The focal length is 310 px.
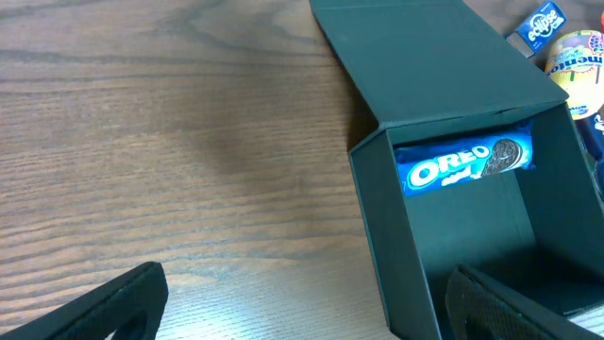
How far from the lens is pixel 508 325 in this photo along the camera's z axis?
68 millimetres

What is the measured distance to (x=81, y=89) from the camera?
11.13 inches

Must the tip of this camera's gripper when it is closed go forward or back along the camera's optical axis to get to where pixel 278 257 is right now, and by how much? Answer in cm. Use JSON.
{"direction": "forward", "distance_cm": 19.4}

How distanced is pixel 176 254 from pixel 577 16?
59.6 centimetres

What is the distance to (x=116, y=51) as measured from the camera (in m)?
0.30

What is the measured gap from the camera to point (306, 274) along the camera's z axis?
0.957ft

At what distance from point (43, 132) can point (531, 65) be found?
477 millimetres

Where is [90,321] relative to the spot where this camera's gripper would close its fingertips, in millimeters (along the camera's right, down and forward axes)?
(-44, -2, -31)

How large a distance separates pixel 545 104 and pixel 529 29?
0.15 m

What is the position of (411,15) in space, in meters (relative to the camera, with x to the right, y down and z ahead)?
(0.127, -0.184, 0.361)

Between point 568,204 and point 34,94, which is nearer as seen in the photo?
point 34,94

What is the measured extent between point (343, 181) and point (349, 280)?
9.7cm

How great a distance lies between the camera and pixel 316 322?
285 mm

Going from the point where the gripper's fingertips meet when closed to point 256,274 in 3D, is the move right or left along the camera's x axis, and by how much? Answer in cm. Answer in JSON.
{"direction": "left", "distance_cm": 4.3}

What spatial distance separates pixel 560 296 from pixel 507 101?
193 millimetres

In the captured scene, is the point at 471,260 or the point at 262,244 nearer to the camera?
the point at 262,244

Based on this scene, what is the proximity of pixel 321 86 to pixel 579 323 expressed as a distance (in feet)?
1.28

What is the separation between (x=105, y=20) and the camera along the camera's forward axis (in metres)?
0.30

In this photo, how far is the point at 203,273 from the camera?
274mm

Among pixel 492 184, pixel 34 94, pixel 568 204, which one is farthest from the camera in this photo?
pixel 492 184

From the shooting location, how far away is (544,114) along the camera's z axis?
31.5 centimetres

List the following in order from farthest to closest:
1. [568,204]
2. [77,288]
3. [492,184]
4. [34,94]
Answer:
[492,184] → [568,204] → [34,94] → [77,288]

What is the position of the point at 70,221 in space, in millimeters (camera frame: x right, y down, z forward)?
(-202, 44, 262)

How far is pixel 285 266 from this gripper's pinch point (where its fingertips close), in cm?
20.3

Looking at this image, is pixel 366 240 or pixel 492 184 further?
pixel 492 184

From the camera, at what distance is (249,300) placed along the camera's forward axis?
0.28 metres

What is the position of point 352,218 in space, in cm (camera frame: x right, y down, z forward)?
(4.9, 4.8, 31.0)
